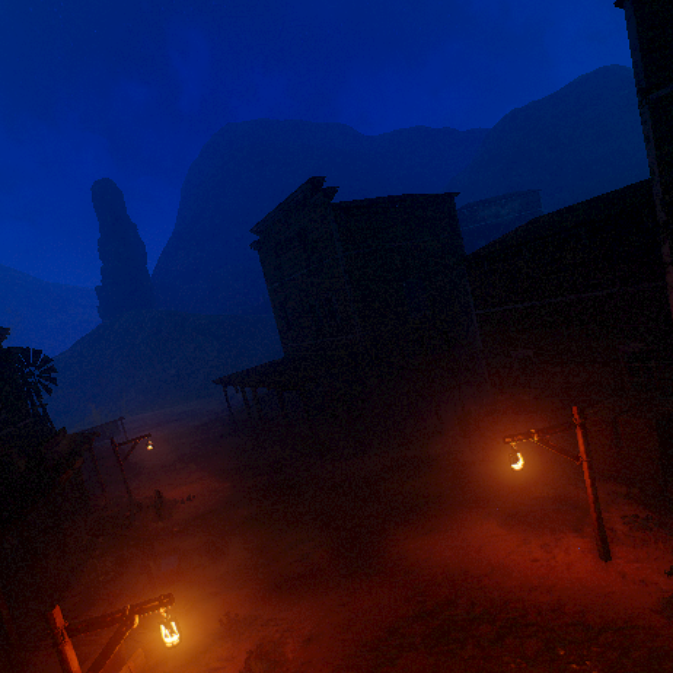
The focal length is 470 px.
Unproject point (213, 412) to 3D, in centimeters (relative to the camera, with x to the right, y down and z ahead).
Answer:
(-1159, 732, 4307)

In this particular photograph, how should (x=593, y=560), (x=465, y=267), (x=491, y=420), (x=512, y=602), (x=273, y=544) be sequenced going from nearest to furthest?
1. (x=512, y=602)
2. (x=593, y=560)
3. (x=273, y=544)
4. (x=491, y=420)
5. (x=465, y=267)

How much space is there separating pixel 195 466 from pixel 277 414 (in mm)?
6274

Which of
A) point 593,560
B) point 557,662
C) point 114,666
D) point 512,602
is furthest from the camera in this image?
point 593,560

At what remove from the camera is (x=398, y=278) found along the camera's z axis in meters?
24.5

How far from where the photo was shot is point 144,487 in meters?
23.4

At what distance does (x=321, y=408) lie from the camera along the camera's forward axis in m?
25.2

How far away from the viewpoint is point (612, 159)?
245ft

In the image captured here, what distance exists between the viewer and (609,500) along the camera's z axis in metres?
11.9

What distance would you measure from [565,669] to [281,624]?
18.6ft

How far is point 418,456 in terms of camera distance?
60.6 feet

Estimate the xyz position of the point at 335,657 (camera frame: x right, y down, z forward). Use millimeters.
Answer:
(-20, 6172, 8488)

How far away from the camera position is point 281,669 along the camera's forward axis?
8.48 meters

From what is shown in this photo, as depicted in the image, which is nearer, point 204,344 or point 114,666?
point 114,666

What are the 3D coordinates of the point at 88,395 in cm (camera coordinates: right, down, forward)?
(-3820, 930, 7032)

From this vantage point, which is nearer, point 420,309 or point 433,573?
point 433,573

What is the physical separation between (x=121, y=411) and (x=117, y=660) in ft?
192

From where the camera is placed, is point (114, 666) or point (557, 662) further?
point (114, 666)

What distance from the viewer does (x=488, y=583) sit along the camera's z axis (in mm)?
9683

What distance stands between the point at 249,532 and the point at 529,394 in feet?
35.2

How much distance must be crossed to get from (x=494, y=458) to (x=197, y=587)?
10.4 metres

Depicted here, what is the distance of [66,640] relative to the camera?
236 inches

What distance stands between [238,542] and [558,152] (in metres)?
87.9
